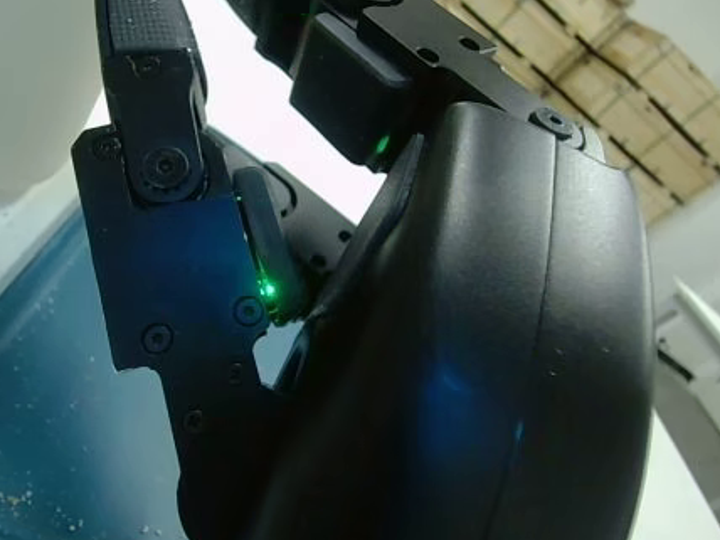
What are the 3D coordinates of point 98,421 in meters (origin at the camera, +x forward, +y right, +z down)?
(0.155, -0.083, 0.048)

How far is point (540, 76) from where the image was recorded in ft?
10.990

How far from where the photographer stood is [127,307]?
0.071 m

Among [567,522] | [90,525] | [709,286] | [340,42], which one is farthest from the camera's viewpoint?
[709,286]

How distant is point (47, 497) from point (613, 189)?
153 mm

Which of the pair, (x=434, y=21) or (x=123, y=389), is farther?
(x=123, y=389)

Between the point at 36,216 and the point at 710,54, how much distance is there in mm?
3934

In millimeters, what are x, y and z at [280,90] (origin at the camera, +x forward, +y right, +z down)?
(429, -70, -159)

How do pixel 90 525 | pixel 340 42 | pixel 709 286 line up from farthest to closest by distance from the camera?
pixel 709 286 > pixel 90 525 > pixel 340 42

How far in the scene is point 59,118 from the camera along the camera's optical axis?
0.526ft

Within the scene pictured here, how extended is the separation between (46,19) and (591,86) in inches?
139.88

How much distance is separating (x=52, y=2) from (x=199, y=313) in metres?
0.118

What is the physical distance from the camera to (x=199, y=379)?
0.073 meters

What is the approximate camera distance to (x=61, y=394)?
151 millimetres

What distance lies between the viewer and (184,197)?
0.073m

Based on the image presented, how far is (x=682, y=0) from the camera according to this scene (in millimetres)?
3088

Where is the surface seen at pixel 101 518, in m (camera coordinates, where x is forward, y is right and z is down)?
(0.141, -0.073, 0.070)

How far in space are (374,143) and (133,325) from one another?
54 millimetres

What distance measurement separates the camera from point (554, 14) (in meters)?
3.150

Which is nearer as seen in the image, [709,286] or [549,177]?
[549,177]

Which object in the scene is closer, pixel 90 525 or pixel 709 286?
pixel 90 525

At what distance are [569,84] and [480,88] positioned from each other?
3623 millimetres

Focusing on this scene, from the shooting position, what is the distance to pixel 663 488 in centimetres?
45.6
